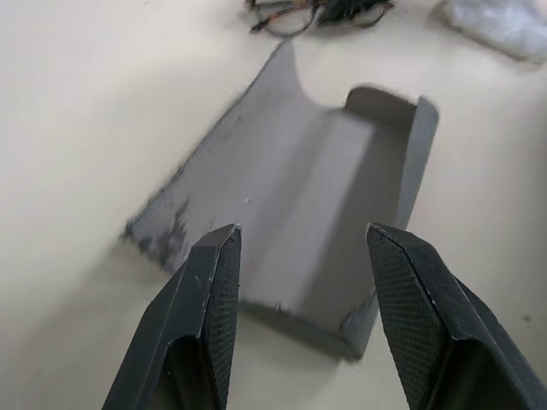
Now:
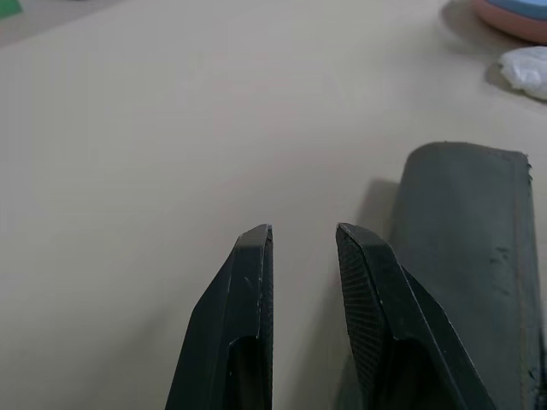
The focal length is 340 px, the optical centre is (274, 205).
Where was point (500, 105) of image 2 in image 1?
[439, 43]
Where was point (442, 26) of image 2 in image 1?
out of view
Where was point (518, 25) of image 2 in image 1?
out of view
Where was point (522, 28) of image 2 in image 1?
out of view
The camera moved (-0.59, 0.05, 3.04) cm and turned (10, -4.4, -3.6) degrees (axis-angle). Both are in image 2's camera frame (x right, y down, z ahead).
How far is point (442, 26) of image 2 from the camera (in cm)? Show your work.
Same point in image 1: out of view, so can't triangulate
Depth ≈ 33.9 cm
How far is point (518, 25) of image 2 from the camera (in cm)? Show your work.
Same point in image 1: out of view, so can't triangulate
Depth ≈ 30.3 cm
